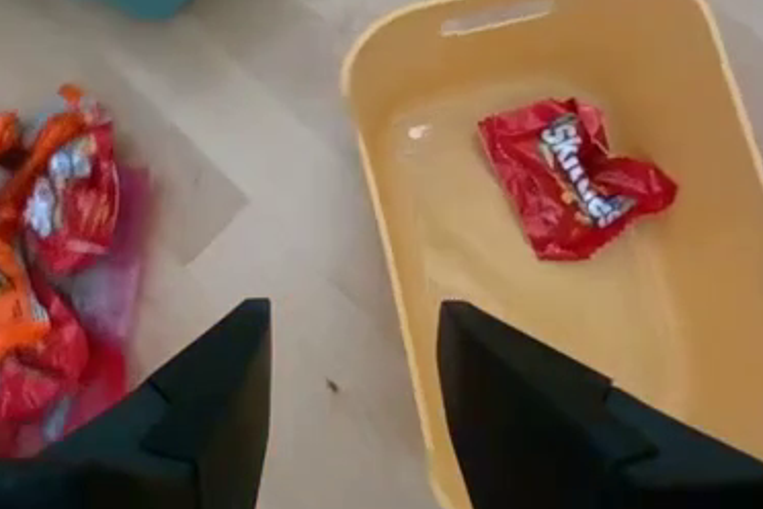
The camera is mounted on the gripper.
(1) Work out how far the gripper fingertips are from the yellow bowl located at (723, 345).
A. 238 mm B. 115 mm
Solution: A. 238 mm
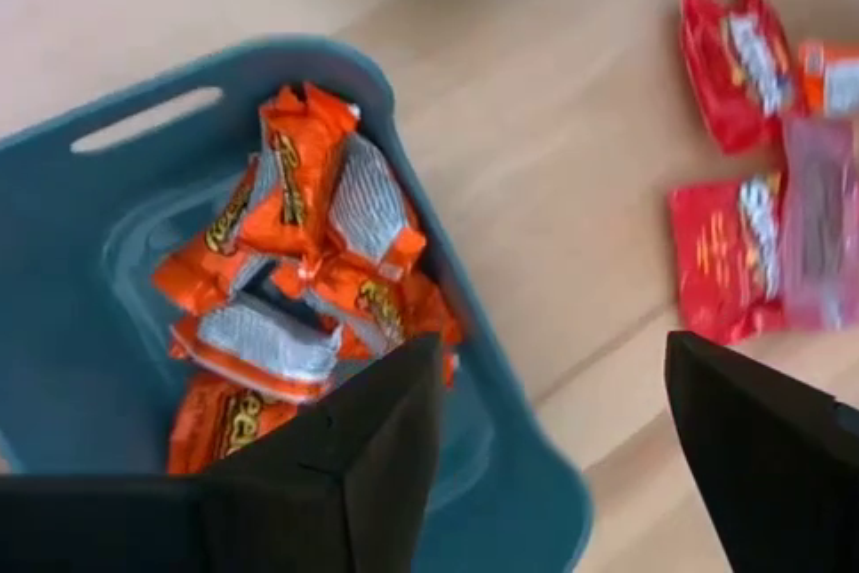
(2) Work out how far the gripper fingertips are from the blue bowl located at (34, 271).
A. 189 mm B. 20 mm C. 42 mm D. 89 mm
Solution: A. 189 mm
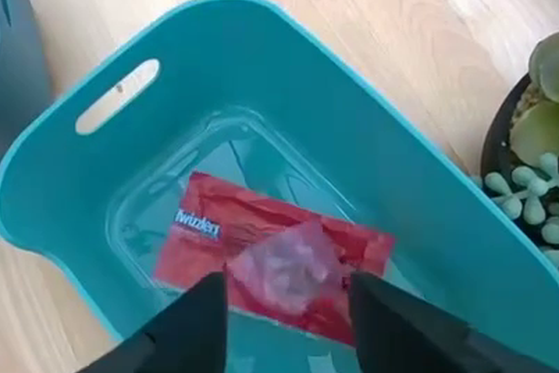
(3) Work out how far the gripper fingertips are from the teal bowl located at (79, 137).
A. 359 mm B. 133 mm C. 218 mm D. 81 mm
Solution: B. 133 mm
